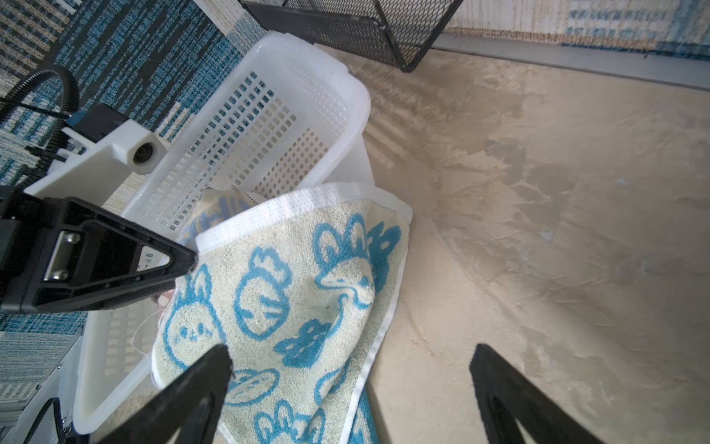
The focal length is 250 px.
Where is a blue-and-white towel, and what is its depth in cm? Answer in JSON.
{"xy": [287, 292], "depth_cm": 16.6}
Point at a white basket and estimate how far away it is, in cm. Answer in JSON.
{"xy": [307, 70], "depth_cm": 24.4}
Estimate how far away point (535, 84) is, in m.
0.22
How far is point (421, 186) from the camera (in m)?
0.24
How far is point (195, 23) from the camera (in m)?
0.42
